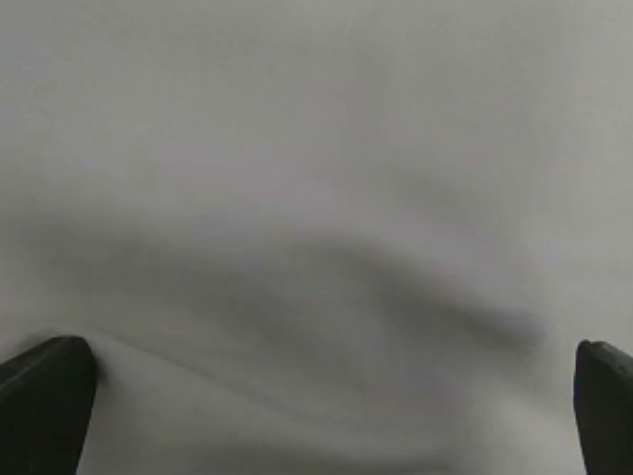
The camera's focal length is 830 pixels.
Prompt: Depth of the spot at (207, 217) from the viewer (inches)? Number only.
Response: 6.1

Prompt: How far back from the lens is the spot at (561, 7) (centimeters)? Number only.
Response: 15.1

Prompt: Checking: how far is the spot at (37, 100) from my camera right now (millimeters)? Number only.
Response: 147

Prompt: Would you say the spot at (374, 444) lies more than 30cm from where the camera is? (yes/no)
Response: no

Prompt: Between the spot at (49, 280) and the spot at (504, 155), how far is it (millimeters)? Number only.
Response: 89

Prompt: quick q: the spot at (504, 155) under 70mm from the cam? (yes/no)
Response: no

